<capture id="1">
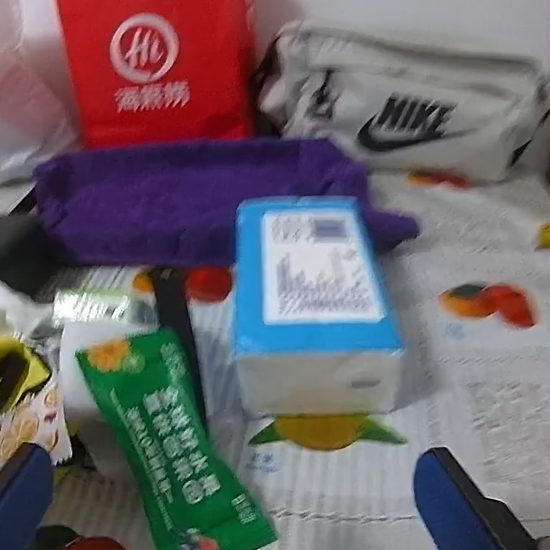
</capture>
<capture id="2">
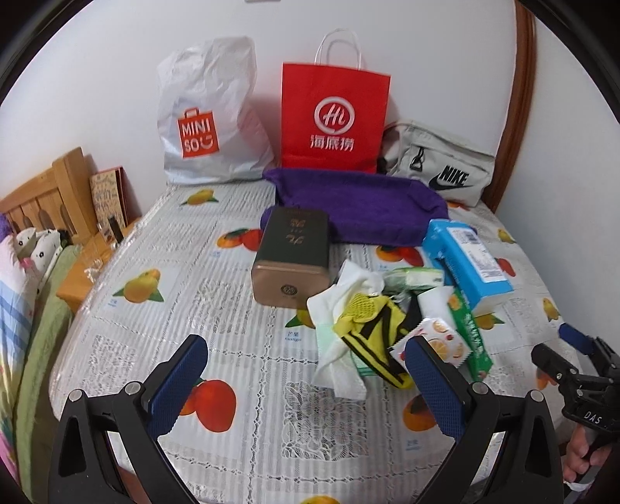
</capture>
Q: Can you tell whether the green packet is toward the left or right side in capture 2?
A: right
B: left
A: A
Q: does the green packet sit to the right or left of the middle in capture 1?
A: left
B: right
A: A
